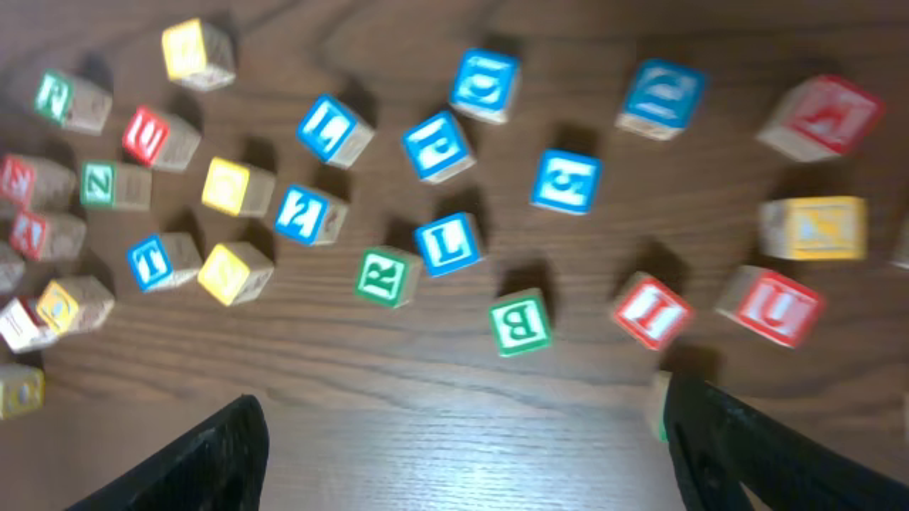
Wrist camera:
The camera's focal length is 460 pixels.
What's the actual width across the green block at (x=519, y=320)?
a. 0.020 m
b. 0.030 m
b. 0.030 m
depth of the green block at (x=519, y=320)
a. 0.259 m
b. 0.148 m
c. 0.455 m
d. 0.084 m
a. 0.259 m
